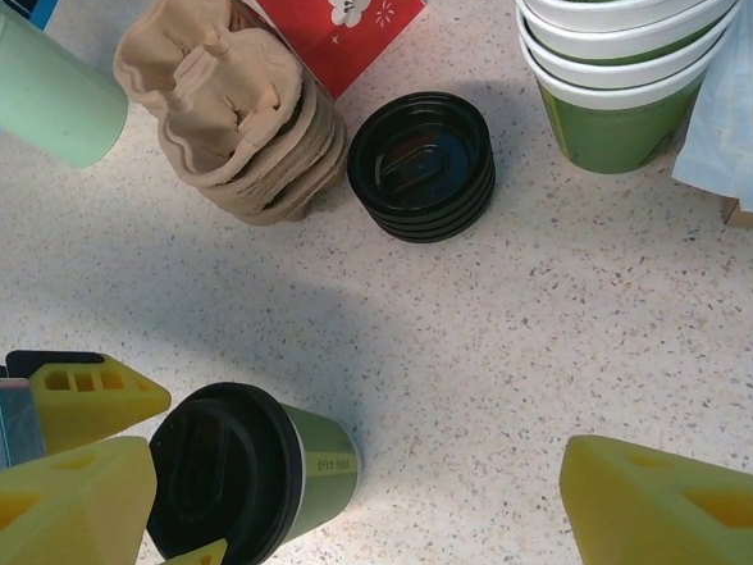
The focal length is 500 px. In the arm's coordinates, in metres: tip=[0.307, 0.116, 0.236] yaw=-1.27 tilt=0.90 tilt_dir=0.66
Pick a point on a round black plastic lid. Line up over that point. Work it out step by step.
Round black plastic lid: at (251, 474)
Where the gripper would land: (515, 460)
Offset right in the picture ≈ -0.096 m
Offset up in the picture ≈ -0.006 m
Picture right, in the arm's axes = (cos(yaw), sin(yaw)) = (cos(-1.27), sin(-1.27)) = (0.296, -0.955)
Picture up, in the arm's axes = (-sin(yaw), cos(yaw)) = (0.955, 0.296)
Move = offset right · picture right + offset up · picture up = -0.096 · (0.296, -0.955) + (-0.006) · (0.955, 0.296) = (-0.034, 0.090) m
New position = tip + move = (0.307, 0.116) + (-0.034, 0.090) = (0.273, 0.206) m
Distance to move = √((-0.034)² + 0.090²) = 0.096 m
Lined up before moving (within 0.02 m)? 0.096 ≥ 0.02, so no
